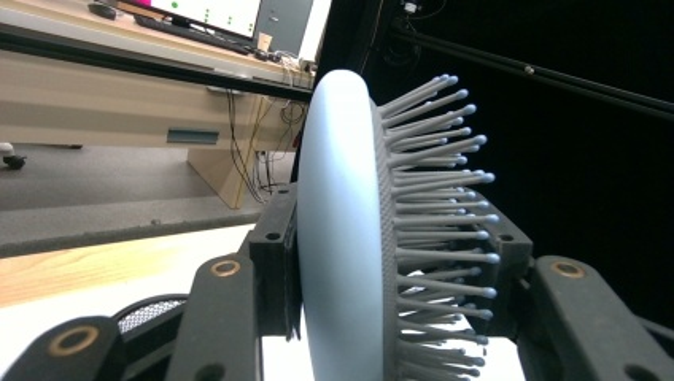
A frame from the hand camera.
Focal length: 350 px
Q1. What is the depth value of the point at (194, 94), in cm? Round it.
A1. Estimated at 134 centimeters.

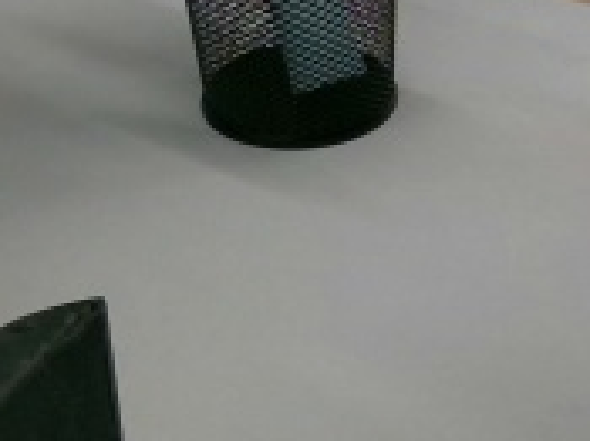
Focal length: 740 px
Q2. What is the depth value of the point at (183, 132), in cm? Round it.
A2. Estimated at 31 centimeters.

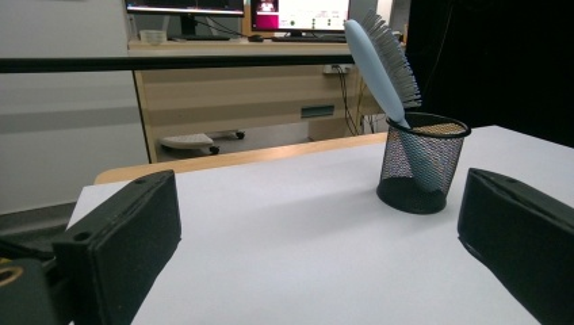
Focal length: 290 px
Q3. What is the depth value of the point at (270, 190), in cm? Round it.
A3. Estimated at 38 centimeters.

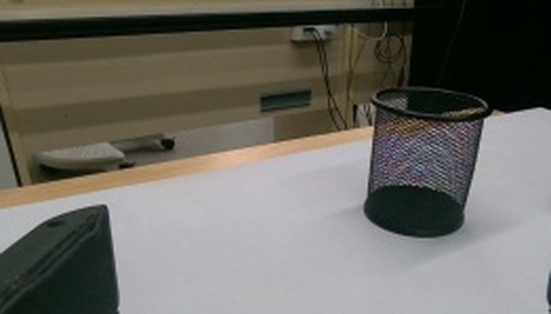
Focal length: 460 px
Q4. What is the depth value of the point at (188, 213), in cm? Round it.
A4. Estimated at 39 centimeters.

